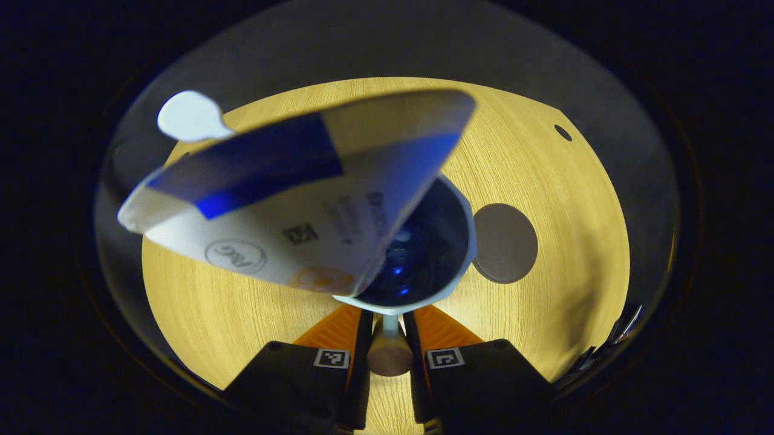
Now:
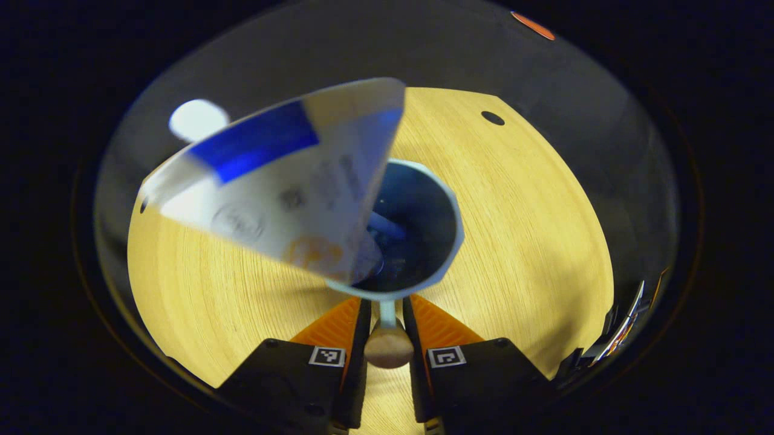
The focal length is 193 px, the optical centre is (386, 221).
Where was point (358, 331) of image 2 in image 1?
on the gripper
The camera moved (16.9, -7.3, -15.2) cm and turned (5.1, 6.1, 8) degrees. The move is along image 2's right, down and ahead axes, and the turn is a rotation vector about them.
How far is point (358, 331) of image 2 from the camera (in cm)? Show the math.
In image 1: it moves with the camera, so can't triangulate
Depth by eye ≈ 8.5 cm
